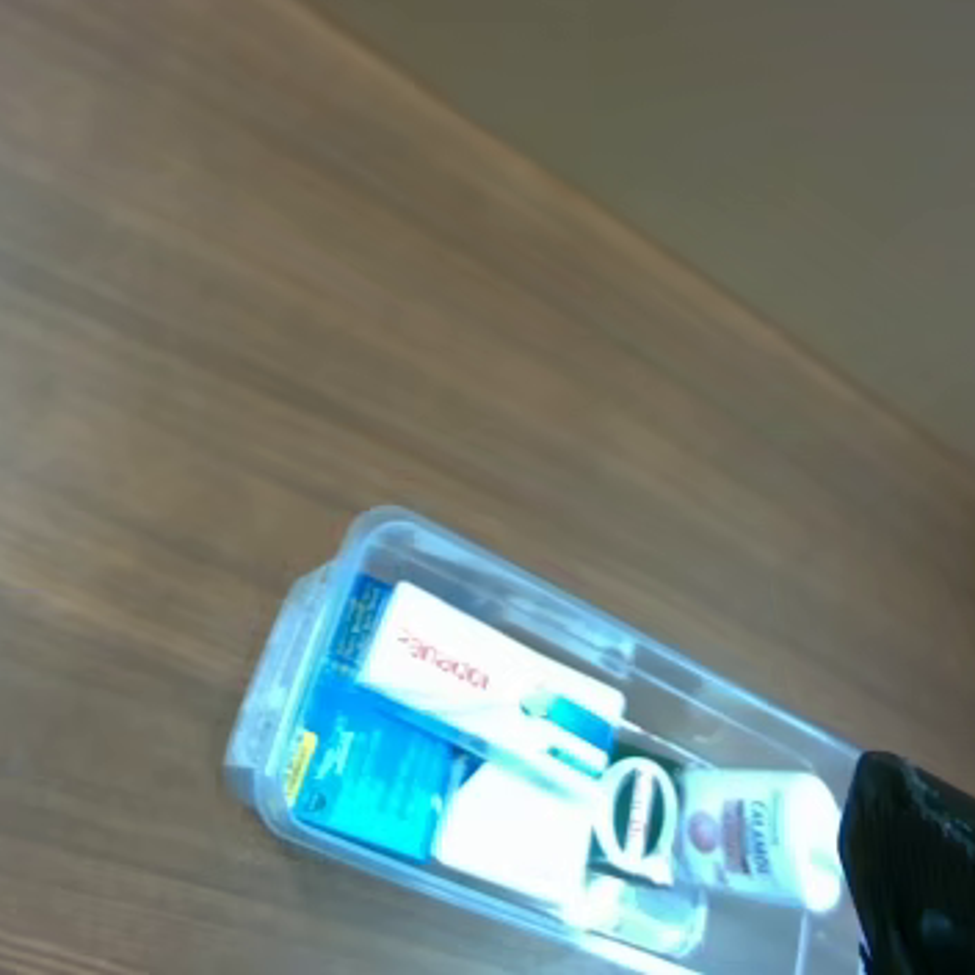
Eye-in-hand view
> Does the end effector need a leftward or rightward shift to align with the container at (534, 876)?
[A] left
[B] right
B
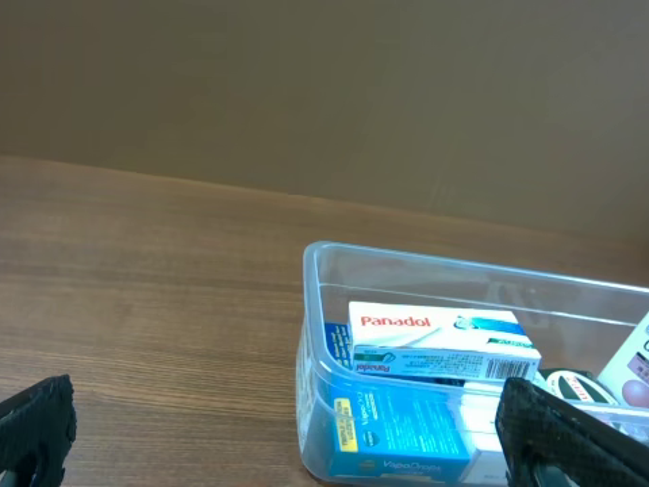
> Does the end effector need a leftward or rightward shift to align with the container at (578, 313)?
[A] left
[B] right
B
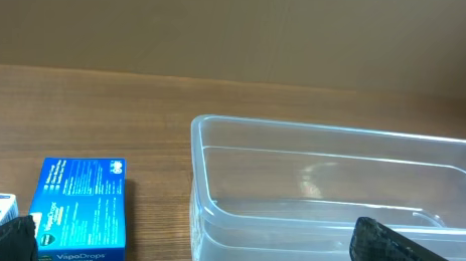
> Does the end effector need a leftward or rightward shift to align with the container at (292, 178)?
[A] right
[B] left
A
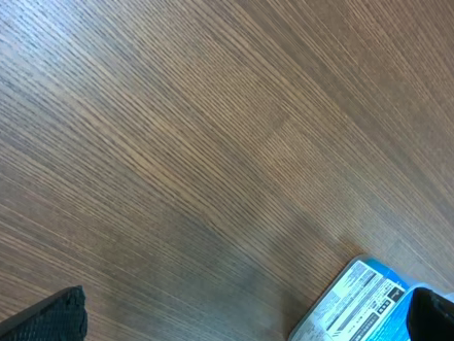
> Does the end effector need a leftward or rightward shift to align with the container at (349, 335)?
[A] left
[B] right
B
